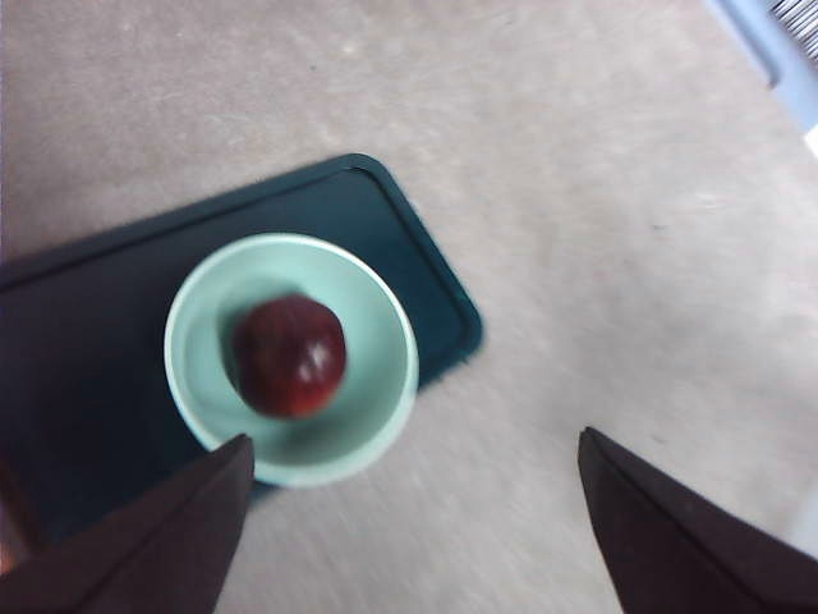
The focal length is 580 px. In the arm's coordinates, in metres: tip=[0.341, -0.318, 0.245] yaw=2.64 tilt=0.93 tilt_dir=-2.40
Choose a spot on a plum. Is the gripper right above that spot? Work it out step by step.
Plum: pixel (290, 356)
Spot straight below the gripper: (254, 553)
Offset right in the image ≈ -0.004 m
Offset up in the image ≈ 0.084 m
Image right, in the arm's axes = (cos(yaw), sin(yaw)) = (cos(2.64), sin(2.64)) = (-0.877, 0.481)
Image up, in the arm's axes = (-sin(yaw), cos(yaw)) = (-0.481, -0.877)
Move = offset right × image right + offset up × image up = -0.004 × (-0.877, 0.481) + 0.084 × (-0.481, -0.877) = (-0.037, -0.076) m
Goal = tip + move = (0.341, -0.318) + (-0.037, -0.076) = (0.304, -0.394) m
Length of the move = √((-0.037)² + (-0.076)²) = 0.085 m
Lined up (within 0.02 m)? 0.085 ≥ 0.02, so no
